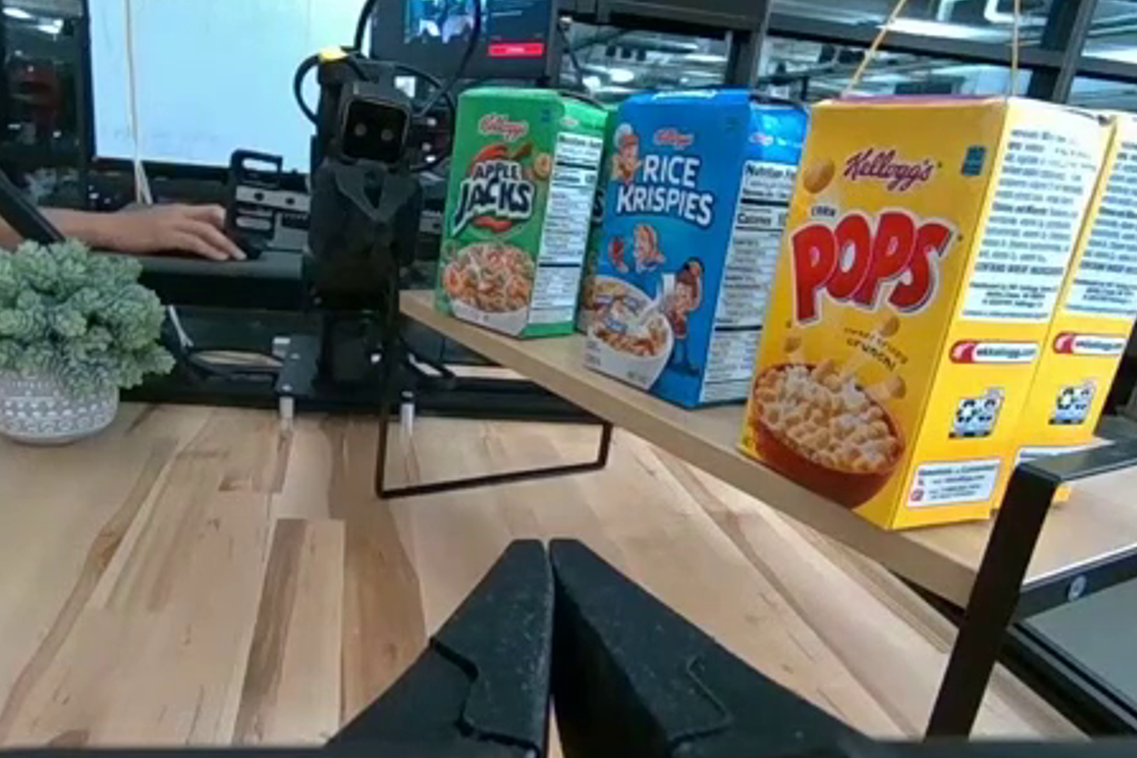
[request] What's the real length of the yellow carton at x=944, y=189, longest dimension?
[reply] 117 millimetres
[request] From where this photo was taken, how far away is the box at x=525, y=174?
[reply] 416 millimetres
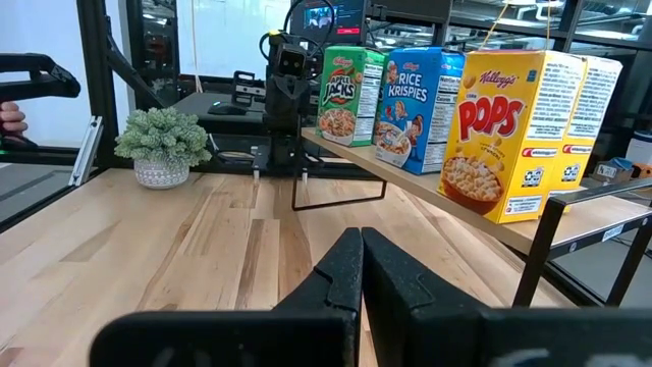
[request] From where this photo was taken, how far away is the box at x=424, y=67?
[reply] 321 millimetres
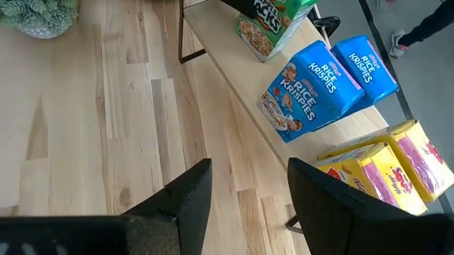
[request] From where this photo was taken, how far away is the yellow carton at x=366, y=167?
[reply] 206 millimetres
